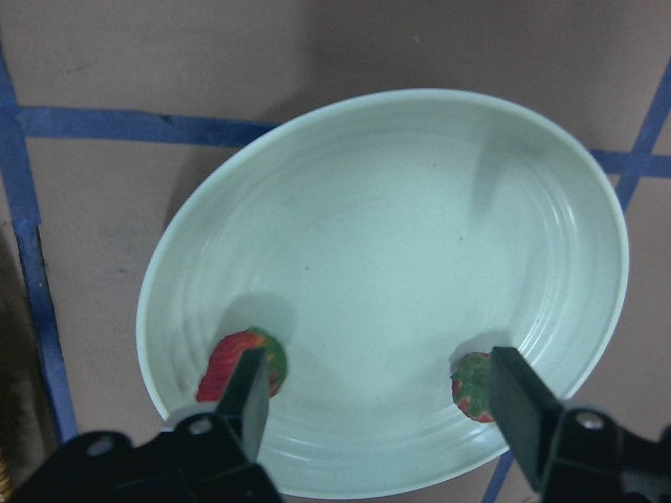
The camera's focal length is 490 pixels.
A person stands in front of the camera, facing it. Which of their hands, right or left, is nearer to the strawberry at (469, 377)? -> left
If you had to nudge the strawberry at (469, 377) out of the gripper's reach, which direction, left or right, in the camera frame would you nudge it? -> right
